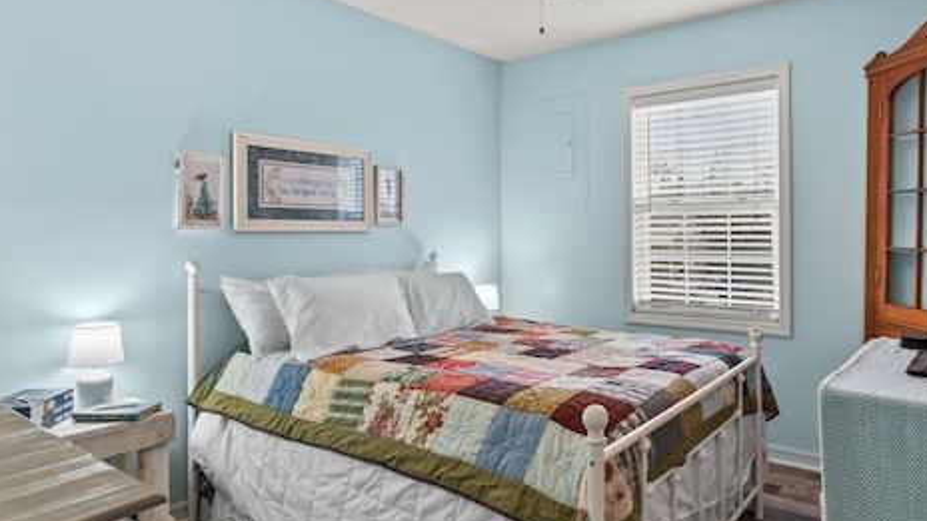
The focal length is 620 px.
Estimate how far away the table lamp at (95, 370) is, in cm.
230.9
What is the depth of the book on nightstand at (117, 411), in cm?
226.6
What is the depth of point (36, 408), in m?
2.154
